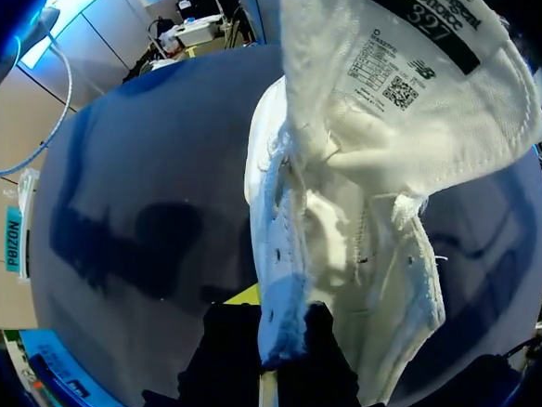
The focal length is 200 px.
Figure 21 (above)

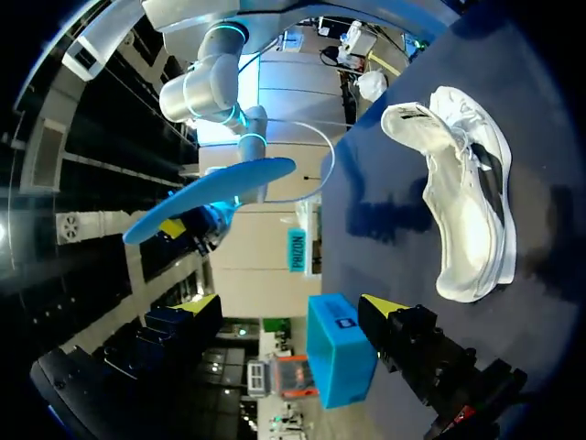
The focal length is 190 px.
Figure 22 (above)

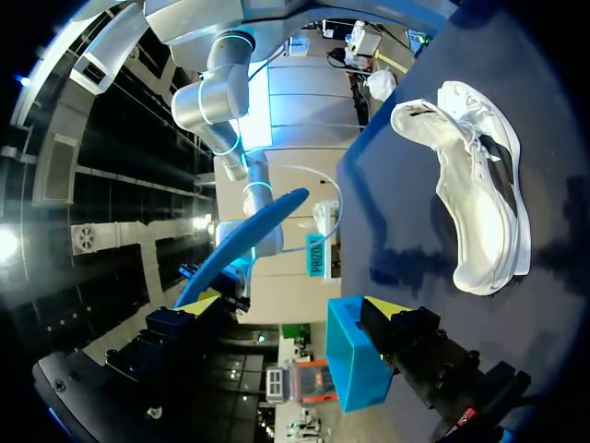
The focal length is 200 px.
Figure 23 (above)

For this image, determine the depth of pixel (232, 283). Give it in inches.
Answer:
12.8 in
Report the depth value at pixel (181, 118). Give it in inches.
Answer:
13.6 in
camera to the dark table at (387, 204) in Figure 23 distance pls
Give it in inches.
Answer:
20.2 in
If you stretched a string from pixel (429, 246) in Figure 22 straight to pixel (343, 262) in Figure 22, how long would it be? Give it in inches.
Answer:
18.1 in
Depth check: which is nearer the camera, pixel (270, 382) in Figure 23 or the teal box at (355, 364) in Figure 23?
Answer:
the teal box at (355, 364) in Figure 23
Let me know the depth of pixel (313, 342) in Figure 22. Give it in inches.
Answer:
29.9 in
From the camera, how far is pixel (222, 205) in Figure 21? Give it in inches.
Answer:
7.0 in
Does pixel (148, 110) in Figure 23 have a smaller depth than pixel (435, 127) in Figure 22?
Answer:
nope
